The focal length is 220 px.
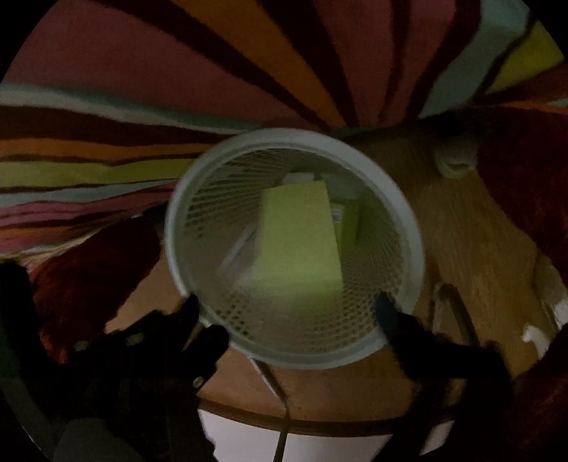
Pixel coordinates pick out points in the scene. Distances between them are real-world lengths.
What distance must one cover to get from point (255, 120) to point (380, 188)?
3.80 inches

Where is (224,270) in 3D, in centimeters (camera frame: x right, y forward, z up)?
(-8.5, 27.6, -5.0)

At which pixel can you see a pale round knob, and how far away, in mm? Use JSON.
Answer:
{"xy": [455, 160], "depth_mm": 255}

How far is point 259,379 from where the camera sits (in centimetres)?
60.3

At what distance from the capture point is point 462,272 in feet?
1.132

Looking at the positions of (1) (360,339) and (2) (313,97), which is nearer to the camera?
(2) (313,97)

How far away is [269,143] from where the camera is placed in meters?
0.146

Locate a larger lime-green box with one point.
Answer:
(298, 234)

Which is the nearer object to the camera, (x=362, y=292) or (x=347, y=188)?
(x=362, y=292)

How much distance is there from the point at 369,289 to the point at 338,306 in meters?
0.046

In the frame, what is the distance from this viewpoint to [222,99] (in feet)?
0.273

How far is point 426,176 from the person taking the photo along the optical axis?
0.324 meters

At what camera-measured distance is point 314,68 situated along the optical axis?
0.242 ft

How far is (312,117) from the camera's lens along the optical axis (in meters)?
0.136

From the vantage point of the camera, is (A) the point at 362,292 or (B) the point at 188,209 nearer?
(B) the point at 188,209

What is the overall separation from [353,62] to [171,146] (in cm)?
11.3

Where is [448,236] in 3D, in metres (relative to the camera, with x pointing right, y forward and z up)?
(0.311, 0.339, -0.008)

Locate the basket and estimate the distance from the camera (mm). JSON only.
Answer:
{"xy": [284, 137], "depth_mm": 141}

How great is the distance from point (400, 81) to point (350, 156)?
6.4cm

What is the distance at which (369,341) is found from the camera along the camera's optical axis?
0.195 metres
